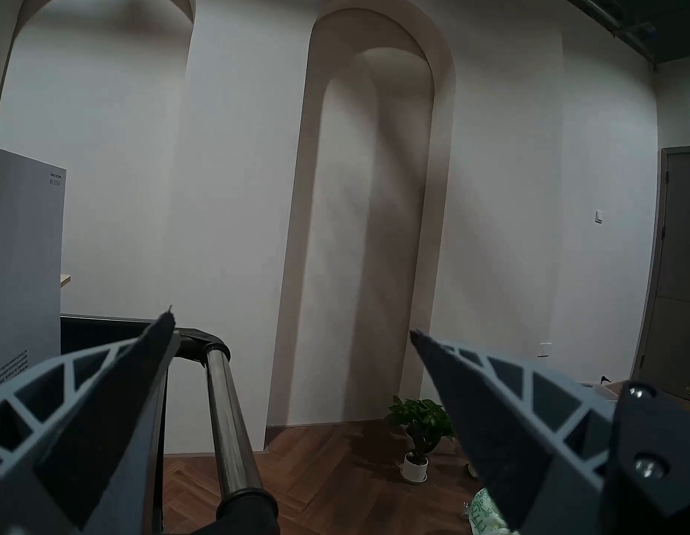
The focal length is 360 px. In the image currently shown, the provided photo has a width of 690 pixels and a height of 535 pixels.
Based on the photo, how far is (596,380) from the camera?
10.316 ft

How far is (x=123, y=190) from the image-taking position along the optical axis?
1.411 metres

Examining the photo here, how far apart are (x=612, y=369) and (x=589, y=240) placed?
1340mm

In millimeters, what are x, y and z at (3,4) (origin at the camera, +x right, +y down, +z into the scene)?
(-1346, -1046, 947)

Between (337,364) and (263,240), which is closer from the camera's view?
(263,240)

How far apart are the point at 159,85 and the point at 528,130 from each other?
204.5 centimetres

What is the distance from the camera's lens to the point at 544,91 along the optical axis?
6.989 ft

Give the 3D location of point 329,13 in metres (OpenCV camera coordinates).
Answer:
(-0.054, -1.309, 1.689)

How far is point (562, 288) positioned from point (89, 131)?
3.175m

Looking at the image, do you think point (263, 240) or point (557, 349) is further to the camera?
point (557, 349)

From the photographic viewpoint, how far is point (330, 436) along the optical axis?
1831mm

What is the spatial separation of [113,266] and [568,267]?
3.008 m

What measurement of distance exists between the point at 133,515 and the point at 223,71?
5.133 feet

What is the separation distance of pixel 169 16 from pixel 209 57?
36.9 cm

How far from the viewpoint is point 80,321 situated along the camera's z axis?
383 mm

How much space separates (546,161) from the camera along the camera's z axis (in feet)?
7.172

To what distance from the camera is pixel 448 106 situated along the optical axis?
187.7 cm

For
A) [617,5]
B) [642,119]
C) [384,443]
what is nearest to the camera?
[384,443]

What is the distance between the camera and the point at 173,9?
1.376 m

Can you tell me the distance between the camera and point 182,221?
1.367m

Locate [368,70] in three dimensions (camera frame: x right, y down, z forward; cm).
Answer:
(14.5, -104.3, 182.0)

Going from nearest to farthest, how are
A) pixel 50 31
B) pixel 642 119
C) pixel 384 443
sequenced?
pixel 50 31 < pixel 384 443 < pixel 642 119

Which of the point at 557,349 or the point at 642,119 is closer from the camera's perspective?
the point at 557,349
